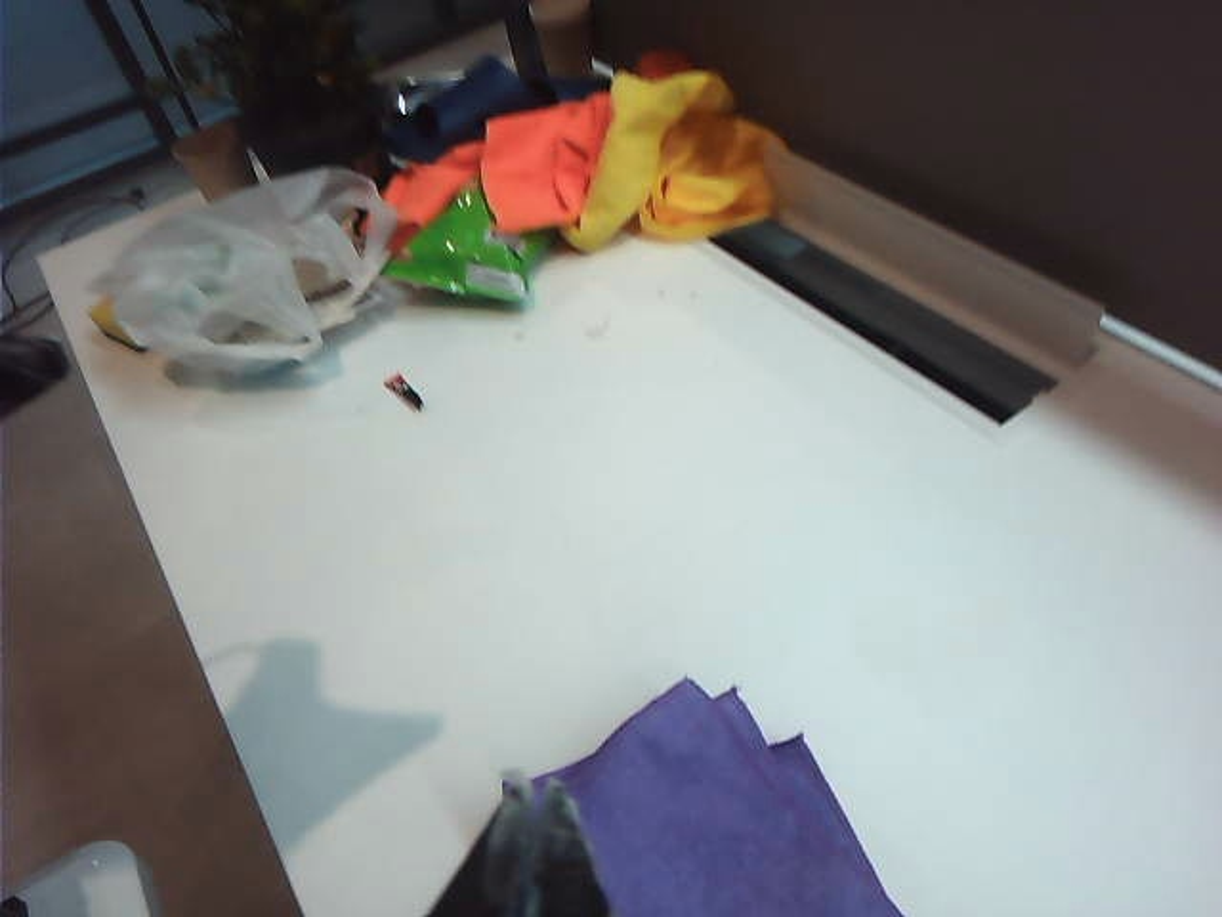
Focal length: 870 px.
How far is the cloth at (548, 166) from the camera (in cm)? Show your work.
True size ≈ 11.8 cm
Opposite edges: (484, 182), (597, 155)
Size in pixels = √((597 − 484)² + (182 − 155)²) = 116 px
Distance from the camera = focal length × true size / size in pixels = 870 × 11.8 / 116 = 88.5 cm
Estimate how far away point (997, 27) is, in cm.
62.0
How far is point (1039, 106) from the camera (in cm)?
62.7
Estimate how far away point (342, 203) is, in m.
0.805
